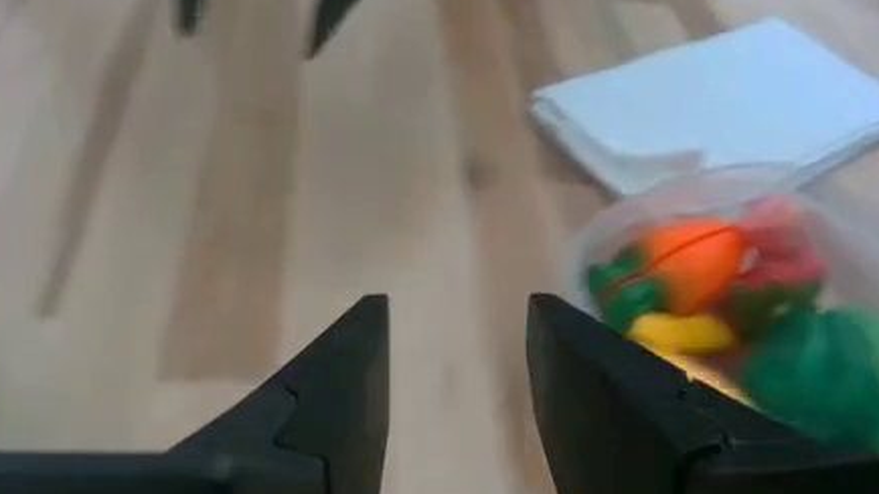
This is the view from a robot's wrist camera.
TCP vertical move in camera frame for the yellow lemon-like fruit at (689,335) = Down
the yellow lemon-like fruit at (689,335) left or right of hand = Right
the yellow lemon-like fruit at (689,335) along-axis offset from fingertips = 12.6 cm
